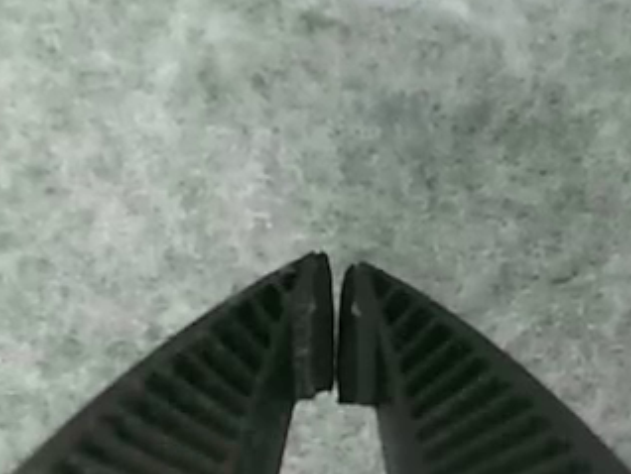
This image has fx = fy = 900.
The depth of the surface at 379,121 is 13.1 centimetres.
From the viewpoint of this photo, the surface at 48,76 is 13.1 centimetres away.
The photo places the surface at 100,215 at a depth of 13.8 centimetres.
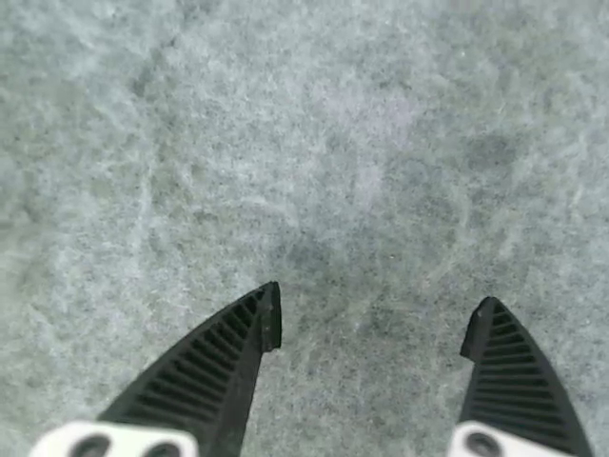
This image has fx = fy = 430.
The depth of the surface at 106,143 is 13.7 centimetres.
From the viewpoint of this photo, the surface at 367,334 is 14.6 centimetres away.
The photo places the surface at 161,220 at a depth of 13.9 centimetres.
